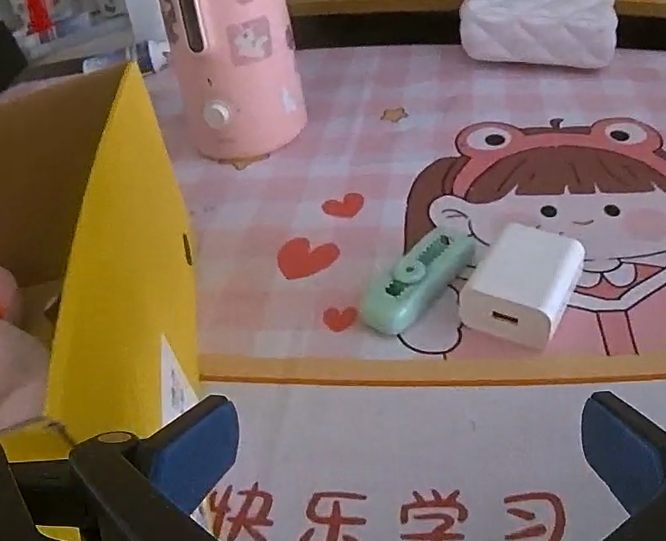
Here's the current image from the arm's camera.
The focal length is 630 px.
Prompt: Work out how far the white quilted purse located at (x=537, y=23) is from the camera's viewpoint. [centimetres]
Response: Looks like 43.2 centimetres.

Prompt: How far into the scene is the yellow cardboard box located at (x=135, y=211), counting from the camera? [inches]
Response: It's 9.6 inches away.

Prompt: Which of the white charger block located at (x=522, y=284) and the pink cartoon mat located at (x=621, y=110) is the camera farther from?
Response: It's the pink cartoon mat.

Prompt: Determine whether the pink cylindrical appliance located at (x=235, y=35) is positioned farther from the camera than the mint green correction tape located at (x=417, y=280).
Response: yes

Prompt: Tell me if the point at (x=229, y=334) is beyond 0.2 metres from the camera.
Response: yes

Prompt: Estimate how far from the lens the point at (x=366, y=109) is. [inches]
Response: I'd say 17.9 inches.

